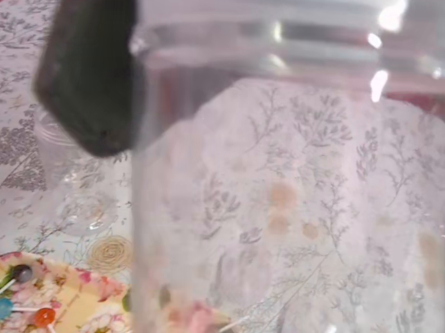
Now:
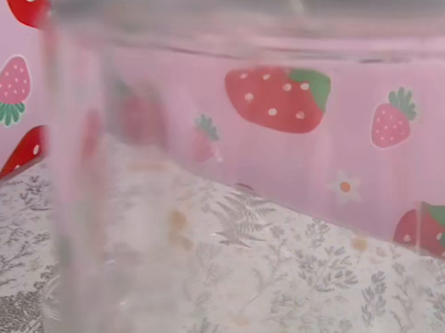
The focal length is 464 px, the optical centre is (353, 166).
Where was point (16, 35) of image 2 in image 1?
out of view
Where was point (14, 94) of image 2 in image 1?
out of view
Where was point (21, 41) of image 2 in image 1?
out of view
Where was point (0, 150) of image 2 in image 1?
out of view
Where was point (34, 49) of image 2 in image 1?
out of view
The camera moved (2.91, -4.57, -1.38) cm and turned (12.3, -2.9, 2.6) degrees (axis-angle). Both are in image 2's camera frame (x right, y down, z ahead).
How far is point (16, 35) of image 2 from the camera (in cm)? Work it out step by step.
In image 1: out of view, so can't triangulate
Depth ≈ 64.1 cm
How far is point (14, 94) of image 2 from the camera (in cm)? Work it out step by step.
In image 1: out of view, so can't triangulate
Depth ≈ 66.0 cm
